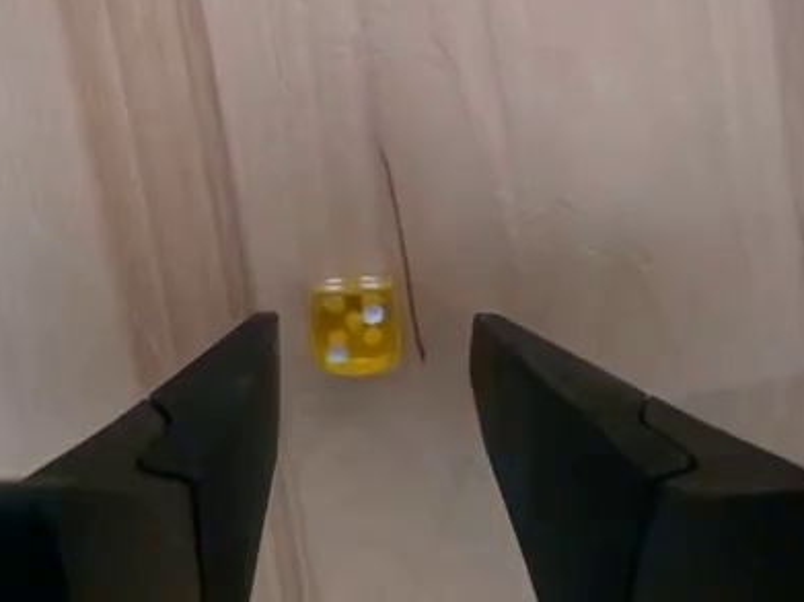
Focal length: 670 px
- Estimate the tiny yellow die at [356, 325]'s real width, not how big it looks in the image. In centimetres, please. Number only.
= 1.4
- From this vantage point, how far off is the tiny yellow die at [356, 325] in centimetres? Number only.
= 10.8
